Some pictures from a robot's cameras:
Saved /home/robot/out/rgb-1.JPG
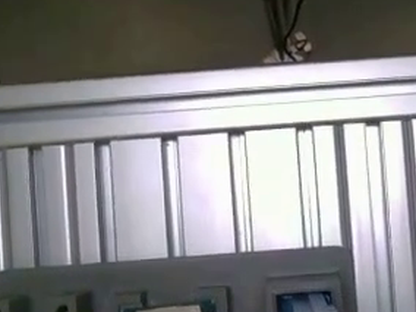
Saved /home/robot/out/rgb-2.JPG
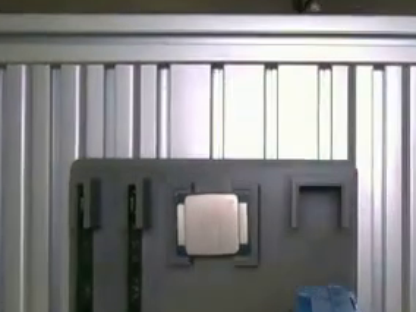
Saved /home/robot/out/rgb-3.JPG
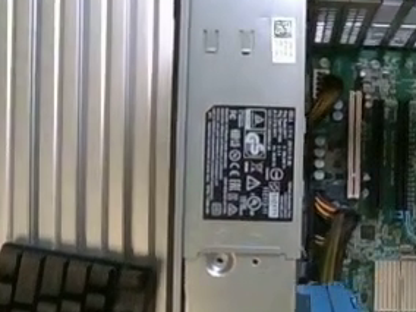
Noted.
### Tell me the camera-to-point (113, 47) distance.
Roughly 515 mm.

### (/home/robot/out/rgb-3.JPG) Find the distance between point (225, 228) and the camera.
Roughly 324 mm.

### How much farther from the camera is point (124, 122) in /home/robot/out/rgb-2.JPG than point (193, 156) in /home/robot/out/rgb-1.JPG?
97 mm.

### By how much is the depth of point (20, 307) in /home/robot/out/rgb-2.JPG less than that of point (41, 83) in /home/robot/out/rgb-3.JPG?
84 mm.

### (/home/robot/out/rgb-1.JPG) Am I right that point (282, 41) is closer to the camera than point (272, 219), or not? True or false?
False.

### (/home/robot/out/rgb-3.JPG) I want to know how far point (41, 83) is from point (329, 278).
Roughly 297 mm.

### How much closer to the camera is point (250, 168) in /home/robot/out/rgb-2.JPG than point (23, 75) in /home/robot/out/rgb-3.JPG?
110 mm.

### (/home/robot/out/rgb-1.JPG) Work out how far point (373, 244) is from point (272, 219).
Roughly 59 mm.

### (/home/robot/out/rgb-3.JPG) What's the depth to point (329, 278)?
Roughly 378 mm.

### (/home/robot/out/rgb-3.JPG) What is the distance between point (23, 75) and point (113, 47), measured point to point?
Roughly 79 mm.

